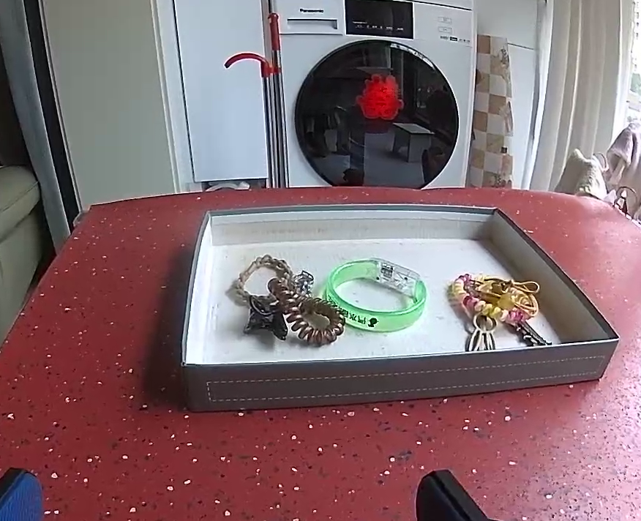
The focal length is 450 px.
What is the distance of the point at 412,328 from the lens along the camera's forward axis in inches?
12.35

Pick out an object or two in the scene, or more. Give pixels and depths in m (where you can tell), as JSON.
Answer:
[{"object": "brown spiral hair tie", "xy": [309, 318]}, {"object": "yellow cord charm", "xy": [517, 293]}, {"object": "grey tray", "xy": [400, 380], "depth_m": 0.247}, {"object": "translucent green bangle", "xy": [378, 304]}, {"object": "braided rope bracelet", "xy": [257, 278]}, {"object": "small black clip", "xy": [265, 322], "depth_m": 0.298}]

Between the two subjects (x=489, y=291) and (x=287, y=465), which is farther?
(x=489, y=291)

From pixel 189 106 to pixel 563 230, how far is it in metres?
1.075

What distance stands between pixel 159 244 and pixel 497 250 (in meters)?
0.336

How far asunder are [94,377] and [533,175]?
1.395 metres

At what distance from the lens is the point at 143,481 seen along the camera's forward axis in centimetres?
19.7

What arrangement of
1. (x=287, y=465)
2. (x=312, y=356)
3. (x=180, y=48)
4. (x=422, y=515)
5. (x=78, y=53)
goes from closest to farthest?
(x=422, y=515) → (x=287, y=465) → (x=312, y=356) → (x=78, y=53) → (x=180, y=48)

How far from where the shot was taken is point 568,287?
32.7 centimetres

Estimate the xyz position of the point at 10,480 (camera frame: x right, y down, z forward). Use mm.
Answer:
(-72, 50, 78)

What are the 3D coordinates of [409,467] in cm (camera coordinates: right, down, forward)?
(5.0, 10.4, 21.6)

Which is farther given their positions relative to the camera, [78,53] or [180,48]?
[180,48]

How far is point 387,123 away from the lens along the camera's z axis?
1.302 metres

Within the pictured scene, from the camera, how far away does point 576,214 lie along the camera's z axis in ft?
1.826

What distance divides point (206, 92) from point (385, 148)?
1.788 feet

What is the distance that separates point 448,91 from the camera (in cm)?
127.5

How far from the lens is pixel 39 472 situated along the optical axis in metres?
0.194

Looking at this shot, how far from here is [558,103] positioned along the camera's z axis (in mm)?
1170
